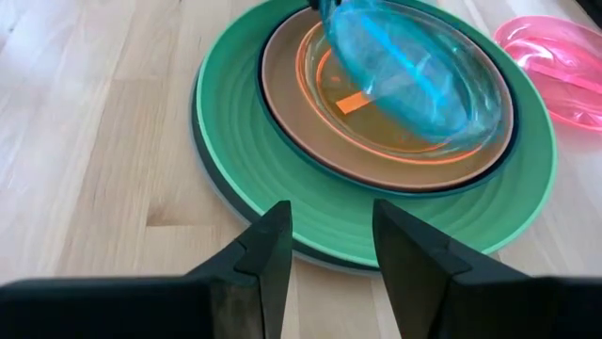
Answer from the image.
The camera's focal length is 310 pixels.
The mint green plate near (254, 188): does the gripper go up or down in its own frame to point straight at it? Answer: In the gripper's frame, pointing straight at the mint green plate near (254, 188) requires the gripper to move down.
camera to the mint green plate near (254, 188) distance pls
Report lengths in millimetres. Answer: The mint green plate near (254, 188) sits about 186mm away.
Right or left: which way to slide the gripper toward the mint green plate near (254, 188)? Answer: Left for the mint green plate near (254, 188).
